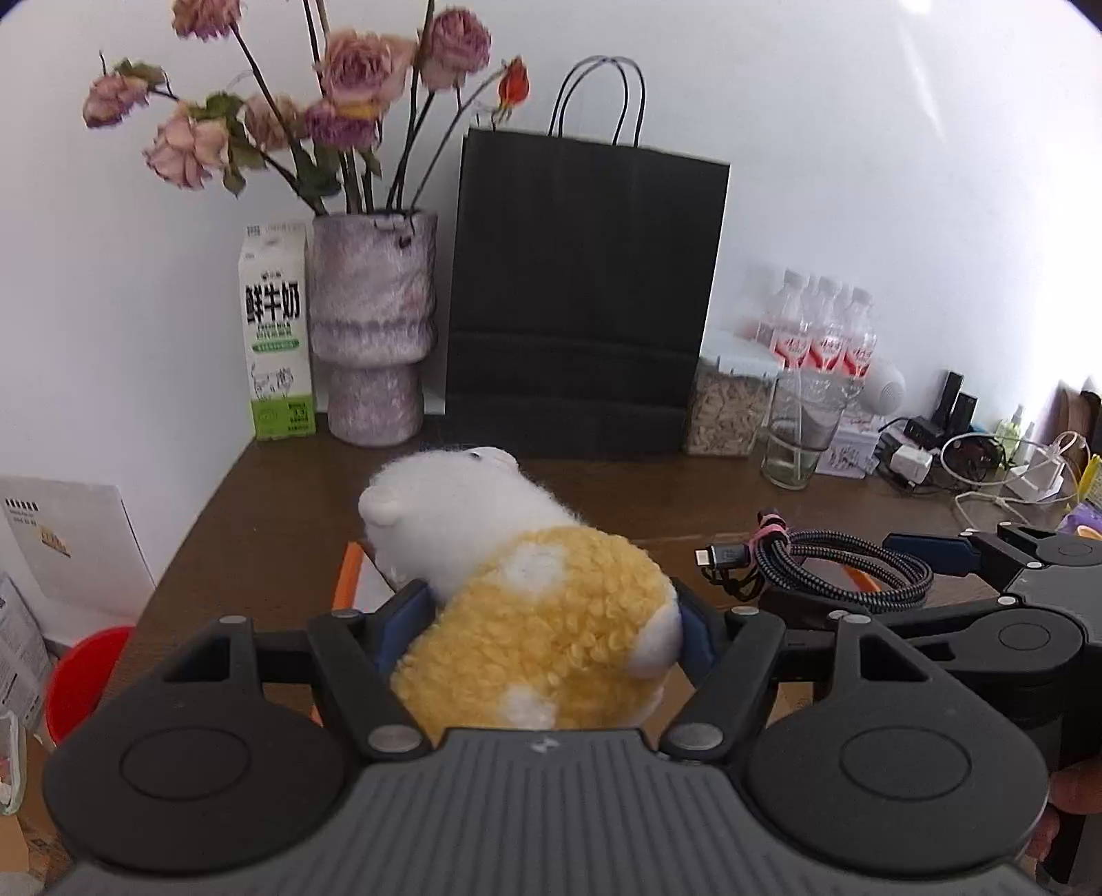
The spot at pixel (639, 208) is 26.1 cm above the table.
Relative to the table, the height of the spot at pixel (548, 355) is 10.9 cm.
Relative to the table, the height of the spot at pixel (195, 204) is 26.5 cm.
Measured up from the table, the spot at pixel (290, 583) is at 0.0 cm.
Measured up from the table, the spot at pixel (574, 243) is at 22.0 cm.
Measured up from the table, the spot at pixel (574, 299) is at 16.6 cm.
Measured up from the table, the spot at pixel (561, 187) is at 27.2 cm.
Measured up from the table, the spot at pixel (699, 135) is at 36.3 cm.
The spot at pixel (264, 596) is 0.0 cm above the table.
